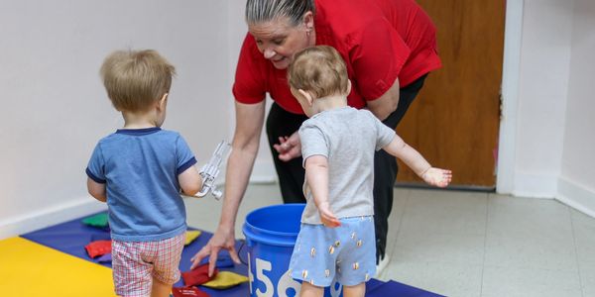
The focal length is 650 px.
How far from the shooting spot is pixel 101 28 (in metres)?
2.80

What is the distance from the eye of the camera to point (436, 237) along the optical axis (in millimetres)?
2660

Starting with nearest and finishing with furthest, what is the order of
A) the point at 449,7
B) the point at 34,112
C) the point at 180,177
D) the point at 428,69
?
1. the point at 180,177
2. the point at 428,69
3. the point at 34,112
4. the point at 449,7

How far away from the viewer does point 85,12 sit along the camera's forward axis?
8.95 feet

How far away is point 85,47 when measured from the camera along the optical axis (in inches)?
108

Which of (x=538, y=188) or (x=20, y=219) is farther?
(x=538, y=188)

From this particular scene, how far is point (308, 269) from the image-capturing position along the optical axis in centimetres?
158

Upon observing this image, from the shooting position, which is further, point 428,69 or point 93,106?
point 93,106

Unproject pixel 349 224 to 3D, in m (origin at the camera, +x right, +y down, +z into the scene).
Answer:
(0.12, 0.18, 1.55)

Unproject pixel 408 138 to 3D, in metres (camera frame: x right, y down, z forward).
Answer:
(0.57, -0.05, 3.34)

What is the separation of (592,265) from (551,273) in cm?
18

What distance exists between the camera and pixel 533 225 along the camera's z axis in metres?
2.77

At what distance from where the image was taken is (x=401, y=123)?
132 inches

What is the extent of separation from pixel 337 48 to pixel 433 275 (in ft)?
2.98

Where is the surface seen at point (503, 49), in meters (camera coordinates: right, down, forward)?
(0.99, -0.47, 3.11)

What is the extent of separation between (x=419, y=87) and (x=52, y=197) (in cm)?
161

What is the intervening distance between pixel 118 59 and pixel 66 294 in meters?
0.89

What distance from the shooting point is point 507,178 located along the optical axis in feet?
10.5

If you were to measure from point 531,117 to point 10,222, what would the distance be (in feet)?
7.81

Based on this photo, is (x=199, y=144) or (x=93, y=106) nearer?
(x=93, y=106)

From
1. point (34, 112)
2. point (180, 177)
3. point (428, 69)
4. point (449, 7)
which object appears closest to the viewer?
point (180, 177)

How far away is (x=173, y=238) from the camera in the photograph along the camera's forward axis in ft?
5.31

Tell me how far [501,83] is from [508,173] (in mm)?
447
